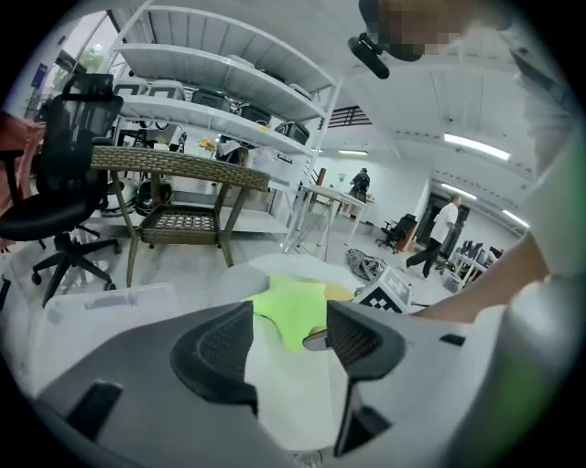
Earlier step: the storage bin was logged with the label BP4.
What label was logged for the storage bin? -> BP4
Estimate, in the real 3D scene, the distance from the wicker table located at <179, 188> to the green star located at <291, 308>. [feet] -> About 6ft.
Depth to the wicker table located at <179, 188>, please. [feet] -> About 4ft.
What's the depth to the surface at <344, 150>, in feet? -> About 15ft.
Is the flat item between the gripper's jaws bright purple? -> No, it's bright green.
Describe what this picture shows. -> A gripper with black jaws is over a bright green item on a white surface, in a bright workshop with metal shelves, wicker furniture, office chairs and people.
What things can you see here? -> Office chairs, wicker furniture, shelves, bins, people, a green item, gripper jaws.
